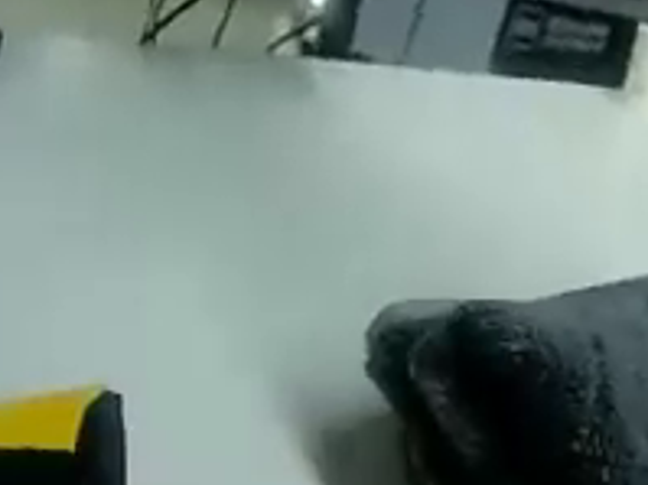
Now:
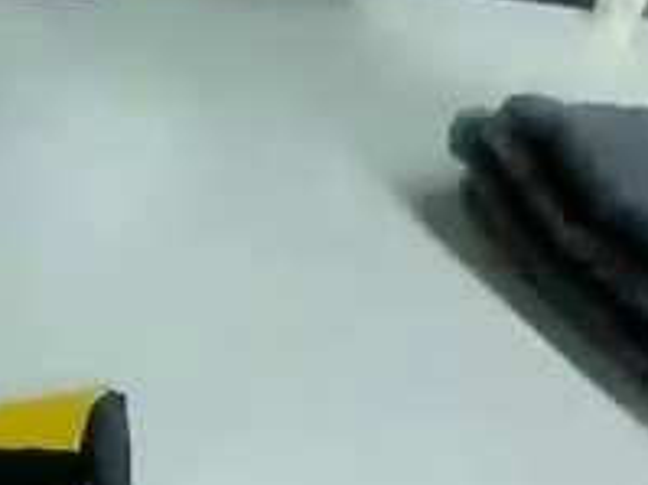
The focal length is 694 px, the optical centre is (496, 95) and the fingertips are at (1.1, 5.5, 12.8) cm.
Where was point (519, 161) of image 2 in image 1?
[468, 431]
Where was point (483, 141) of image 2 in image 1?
[412, 381]
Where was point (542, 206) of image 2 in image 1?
out of view
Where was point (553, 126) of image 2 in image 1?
[522, 363]
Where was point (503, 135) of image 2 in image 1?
[442, 375]
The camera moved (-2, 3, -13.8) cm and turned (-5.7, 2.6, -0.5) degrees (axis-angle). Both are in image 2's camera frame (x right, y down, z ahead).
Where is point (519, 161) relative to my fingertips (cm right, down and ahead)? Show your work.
Same point in image 1: (468, 431)
Lens distortion: noticeable, but triangulation still works here
Corrected for the turn = (468, 431) rotated by (5.7, -2.6, 0.5) degrees = (436, 350)
Disparity in y = 350 − 161 = 189 px
Pixels from centre = 350 − 95 = 255 px
Depth = (focal length × move down − pixels from centre × move ahead) ÷ disparity = (694 × 3 − 255 × (-13.8)) ÷ 189 = (2082 − (-3519)) ÷ 189 = 5601 ÷ 189 = 29.6 cm
Right of the camera = (x − centre x) × depth ÷ focal length = (519 − 496) × 29.6 ÷ 694 = 1.0 cm
Down from the camera = (y − centre y) × depth ÷ focal length = (161 − 95) × 29.6 ÷ 694 = 2.8 cm
Offset = (right, down, depth) − fingertips = (1.0, 2.8, 29.6) − (1.1, 5.5, 12.8) = (-0.1, -2.7, 16.8) cm
If I closed now, would that point be between the fingertips? no
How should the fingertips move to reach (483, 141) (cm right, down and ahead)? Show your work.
Same point in image 1: (412, 381)
Lens distortion: noticeable, but triangulation still works here
Corrected for the turn = (412, 381) rotated by (5.7, -2.6, 0.5) degrees = (381, 304)
Disparity in y = 304 − 141 = 163 px
Pixels from centre = 304 − 95 = 209 px
Depth = (focal length × move down − pixels from centre × move ahead) ÷ disparity = (694 × 3 − 209 × (-13.8)) ÷ 163 = (2082 − (-2884.2)) ÷ 163 = 4966.2 ÷ 163 = 30.5 cm
Right of the camera = (x − centre x) × depth ÷ focal length = (483 − 496) × 30.5 ÷ 694 = -0.6 cm
Down from the camera = (y − centre y) × depth ÷ focal length = (141 − 95) × 30.5 ÷ 694 = 2.0 cm
Offset = (right, down, depth) − fingertips = (-0.6, 2.0, 30.5) − (1.1, 5.5, 12.8) = (-1.7, -3.5, 17.7) cm
If I closed now, would that point be between the fingertips? no
